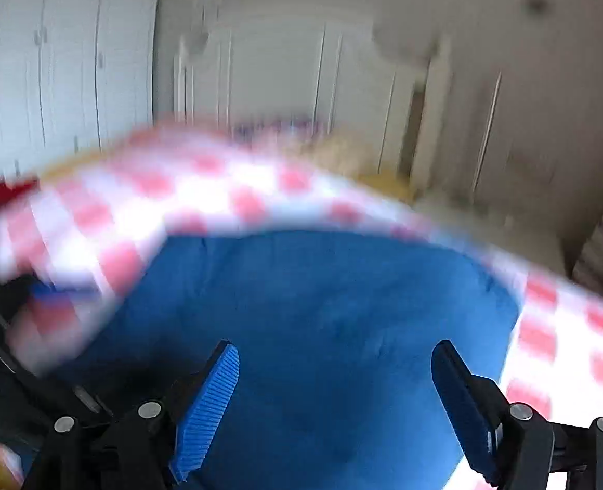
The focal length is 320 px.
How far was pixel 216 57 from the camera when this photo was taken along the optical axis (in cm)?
147.6

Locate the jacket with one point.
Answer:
(331, 312)

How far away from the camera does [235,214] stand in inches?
19.36

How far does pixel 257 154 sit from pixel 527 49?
37.81 inches

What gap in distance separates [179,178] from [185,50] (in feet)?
5.409

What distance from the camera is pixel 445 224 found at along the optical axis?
0.866m

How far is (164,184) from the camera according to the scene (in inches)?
18.76

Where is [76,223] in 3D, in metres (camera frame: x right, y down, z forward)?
(-0.318, -0.036, 0.372)

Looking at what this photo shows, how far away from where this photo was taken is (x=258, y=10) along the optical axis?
4.003ft

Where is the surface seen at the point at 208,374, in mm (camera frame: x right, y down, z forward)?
(-30, 39, 91)

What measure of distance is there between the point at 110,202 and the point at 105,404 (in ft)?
1.191

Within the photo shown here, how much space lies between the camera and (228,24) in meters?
1.344

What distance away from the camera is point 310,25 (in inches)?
44.36

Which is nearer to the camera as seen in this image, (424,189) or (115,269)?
(115,269)

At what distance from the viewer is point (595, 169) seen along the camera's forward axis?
2.389ft

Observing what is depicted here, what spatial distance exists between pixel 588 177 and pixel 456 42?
65.9cm

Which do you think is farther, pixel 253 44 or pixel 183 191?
pixel 253 44

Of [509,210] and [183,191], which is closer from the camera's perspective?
[183,191]
